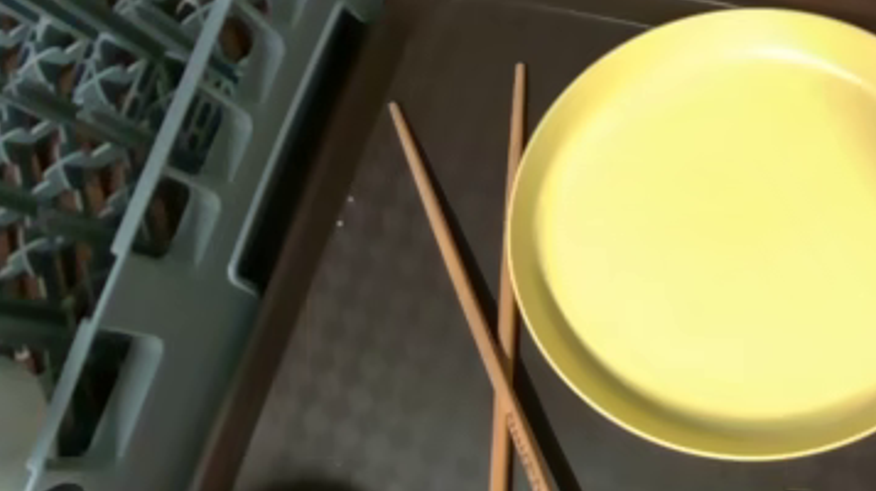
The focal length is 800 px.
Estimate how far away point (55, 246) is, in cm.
44.8
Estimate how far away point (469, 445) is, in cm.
35.7
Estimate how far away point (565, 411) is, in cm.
34.6
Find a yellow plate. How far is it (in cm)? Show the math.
Location: (754, 224)
Opposite edges: (754, 11), (754, 457)
Size in the image = 457 - 11 = 446 px
Physical size ≈ 18.3 cm
Distance = focal length * physical size / size in the image = 800 * 18.3 / 446 = 32.8 cm
